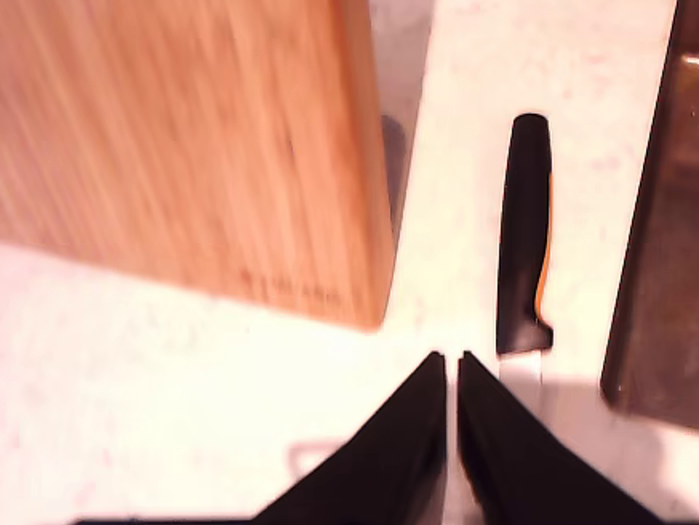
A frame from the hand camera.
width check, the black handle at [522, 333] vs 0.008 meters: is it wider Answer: Yes
